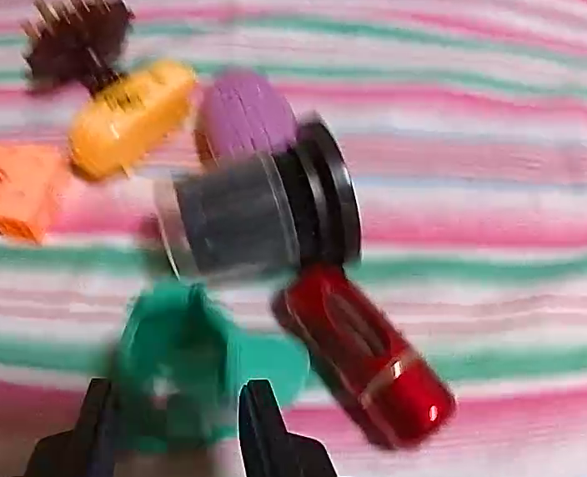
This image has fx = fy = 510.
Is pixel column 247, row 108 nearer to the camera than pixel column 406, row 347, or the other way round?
Pixel column 406, row 347
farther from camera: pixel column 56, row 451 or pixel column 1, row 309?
Pixel column 1, row 309
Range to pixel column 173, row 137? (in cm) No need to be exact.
~25 cm
